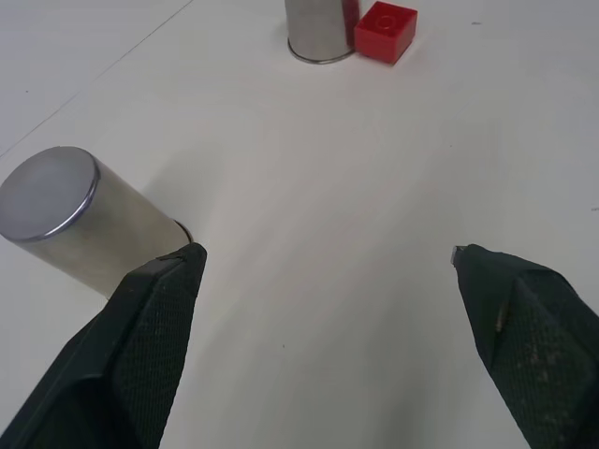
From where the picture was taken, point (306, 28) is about 24 cm away.
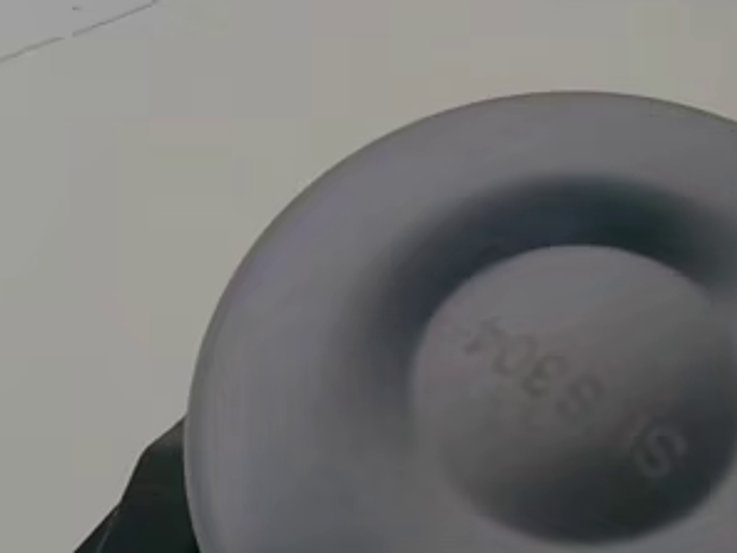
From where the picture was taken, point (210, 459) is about 6 cm away.
